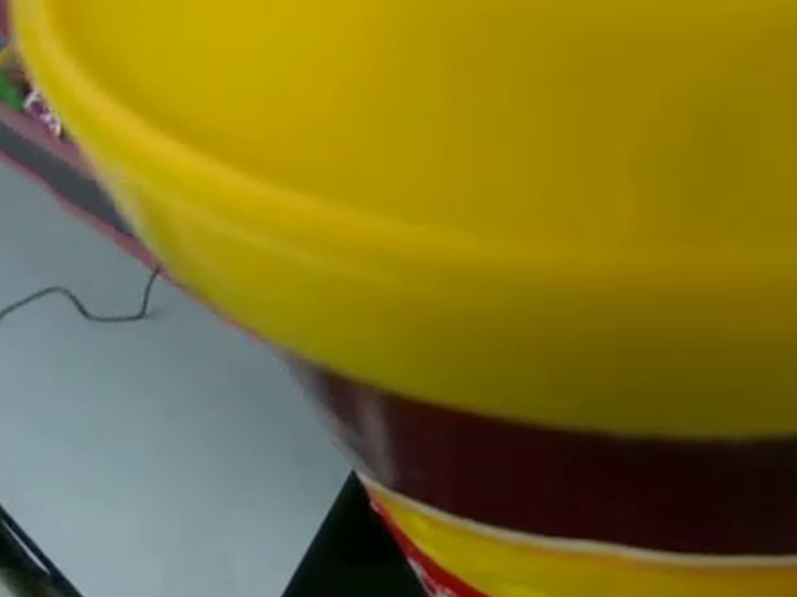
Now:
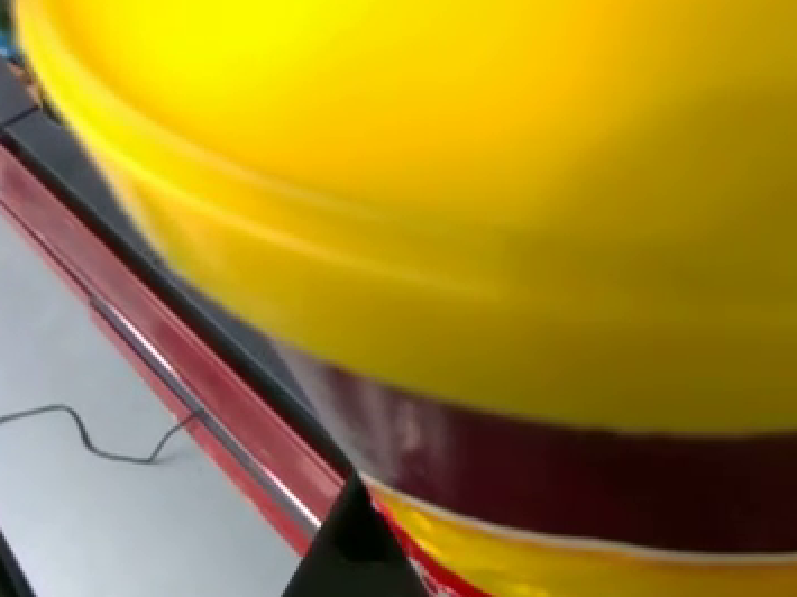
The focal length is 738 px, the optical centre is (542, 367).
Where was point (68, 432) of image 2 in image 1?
[63, 307]
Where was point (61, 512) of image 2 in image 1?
[75, 374]
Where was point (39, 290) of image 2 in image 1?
[5, 193]
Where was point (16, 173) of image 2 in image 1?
out of view
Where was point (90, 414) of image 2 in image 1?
[79, 286]
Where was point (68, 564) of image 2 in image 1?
[92, 413]
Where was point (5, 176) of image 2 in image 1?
out of view
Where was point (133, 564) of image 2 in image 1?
[146, 401]
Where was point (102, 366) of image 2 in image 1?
[78, 246]
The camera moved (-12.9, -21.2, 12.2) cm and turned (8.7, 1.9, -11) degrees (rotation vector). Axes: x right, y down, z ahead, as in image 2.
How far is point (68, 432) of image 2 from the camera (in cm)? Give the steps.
Same point in image 1: (63, 307)
Lens distortion: small
With the camera's turn undone = (63, 307) rotated by (-8.7, -1.9, 11) degrees = (43, 325)
Disparity in y = 325 - 432 = -107 px
Pixels from centre = 325 - 367 = -42 px
Depth = (focal length * move down - pixels from centre * move ahead) / disparity = (738 * (-21.2) - (-42) * 12.2) / (-107) = (-15645.6 - (-512.4)) / (-107) = -15133.2 / (-107) = 141.4 cm
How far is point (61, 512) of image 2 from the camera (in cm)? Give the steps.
Same point in image 1: (75, 374)
Lens distortion: small
With the camera's turn undone = (75, 374) rotated by (-8.7, -1.9, 11) degrees = (35, 393)
Disparity in y = 393 - 512 = -119 px
Pixels from centre = 393 - 367 = 26 px
Depth = (focal length * move down - pixels from centre * move ahead) / disparity = (738 * (-21.2) - 26 * 12.2) / (-119) = (-15645.6 - 317.2) / (-119) = -15962.8 / (-119) = 134.1 cm
